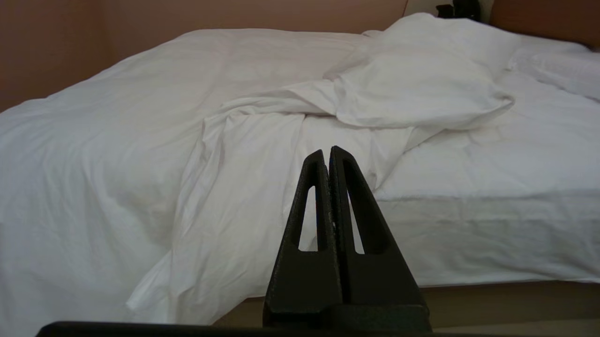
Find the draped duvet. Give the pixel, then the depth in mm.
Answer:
(140,140), 544 mm

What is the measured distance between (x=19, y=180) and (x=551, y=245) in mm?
983

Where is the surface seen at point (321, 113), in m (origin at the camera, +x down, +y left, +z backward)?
(-0.111, -0.043, -0.581)

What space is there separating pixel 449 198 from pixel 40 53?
2169 millimetres

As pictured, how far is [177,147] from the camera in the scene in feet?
1.759

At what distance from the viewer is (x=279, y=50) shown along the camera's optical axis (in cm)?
132.9

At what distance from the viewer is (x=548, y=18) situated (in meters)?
1.556

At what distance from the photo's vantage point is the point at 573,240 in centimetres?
60.4

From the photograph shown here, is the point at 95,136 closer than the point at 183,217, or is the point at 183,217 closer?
the point at 183,217

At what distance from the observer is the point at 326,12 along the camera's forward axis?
8.048 feet

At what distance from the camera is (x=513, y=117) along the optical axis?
0.840 m

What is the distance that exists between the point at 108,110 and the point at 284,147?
1.355 feet

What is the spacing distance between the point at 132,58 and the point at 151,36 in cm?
157.5

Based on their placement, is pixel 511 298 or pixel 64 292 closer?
pixel 64 292

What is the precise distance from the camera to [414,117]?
1.887 feet

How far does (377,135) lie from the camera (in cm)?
55.3

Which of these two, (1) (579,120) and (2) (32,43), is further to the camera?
(2) (32,43)

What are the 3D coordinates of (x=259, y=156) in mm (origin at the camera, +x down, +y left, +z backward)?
(-24, 62, -475)
